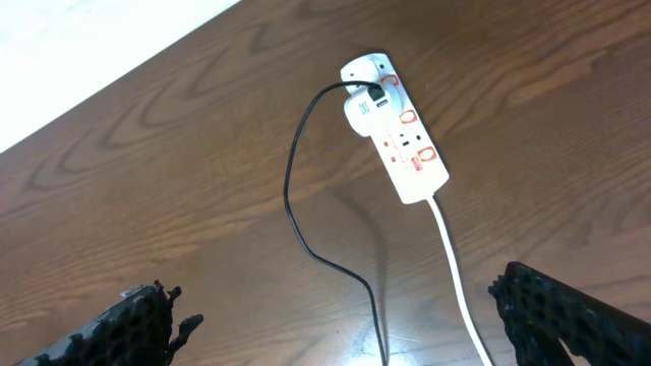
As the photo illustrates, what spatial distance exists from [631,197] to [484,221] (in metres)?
0.15

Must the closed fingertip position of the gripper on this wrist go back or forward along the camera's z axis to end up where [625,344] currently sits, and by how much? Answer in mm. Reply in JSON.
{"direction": "back", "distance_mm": 40}

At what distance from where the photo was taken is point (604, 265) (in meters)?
0.36

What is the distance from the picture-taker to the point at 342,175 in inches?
18.25

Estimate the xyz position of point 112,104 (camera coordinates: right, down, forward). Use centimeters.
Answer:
(-38.6, -14.2, 60.1)

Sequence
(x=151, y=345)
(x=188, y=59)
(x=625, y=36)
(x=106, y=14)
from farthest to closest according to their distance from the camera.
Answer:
(x=188, y=59) > (x=106, y=14) > (x=625, y=36) > (x=151, y=345)

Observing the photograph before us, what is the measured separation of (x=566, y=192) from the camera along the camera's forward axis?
38.4 centimetres

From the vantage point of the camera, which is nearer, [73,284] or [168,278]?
[168,278]

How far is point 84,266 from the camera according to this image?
578mm

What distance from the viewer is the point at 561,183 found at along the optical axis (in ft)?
1.27

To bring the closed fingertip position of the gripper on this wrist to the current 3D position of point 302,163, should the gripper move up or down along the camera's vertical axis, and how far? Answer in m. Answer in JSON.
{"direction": "up", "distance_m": 0.061}

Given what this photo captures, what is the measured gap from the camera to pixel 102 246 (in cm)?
57.2

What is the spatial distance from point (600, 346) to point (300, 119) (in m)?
0.46

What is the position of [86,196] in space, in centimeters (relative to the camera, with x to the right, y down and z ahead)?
(-42.8, 2.8, 59.4)

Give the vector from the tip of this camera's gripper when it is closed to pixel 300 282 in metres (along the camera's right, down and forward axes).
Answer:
(-0.030, 0.107, 0.368)

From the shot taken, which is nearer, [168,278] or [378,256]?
[378,256]

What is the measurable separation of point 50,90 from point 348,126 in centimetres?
52.7

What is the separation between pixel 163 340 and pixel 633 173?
483 mm

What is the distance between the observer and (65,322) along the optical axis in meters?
0.58

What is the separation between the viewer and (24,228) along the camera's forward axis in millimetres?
630

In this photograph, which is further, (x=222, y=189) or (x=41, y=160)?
(x=41, y=160)

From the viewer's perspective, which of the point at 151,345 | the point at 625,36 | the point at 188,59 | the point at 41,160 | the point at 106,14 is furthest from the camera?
the point at 41,160

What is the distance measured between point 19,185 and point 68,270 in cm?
21.7

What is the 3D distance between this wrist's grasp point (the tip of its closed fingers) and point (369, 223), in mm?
357

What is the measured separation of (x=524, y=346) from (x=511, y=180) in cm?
37.1

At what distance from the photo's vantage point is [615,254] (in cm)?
36.3

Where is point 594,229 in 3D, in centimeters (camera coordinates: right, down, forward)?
(30.9, 5.5, 37.1)
